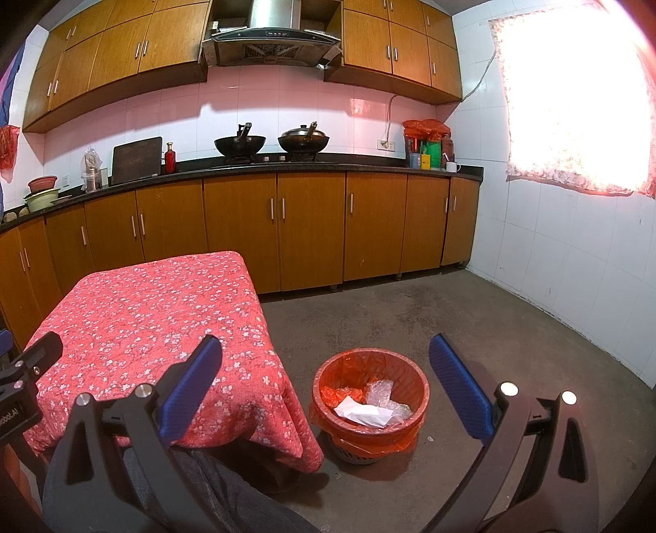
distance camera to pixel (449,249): 68.8 in
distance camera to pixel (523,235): 52.7 in
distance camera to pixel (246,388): 10.5 in
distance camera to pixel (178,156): 56.1 in
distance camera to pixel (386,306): 55.3 in
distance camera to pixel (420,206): 60.3 in
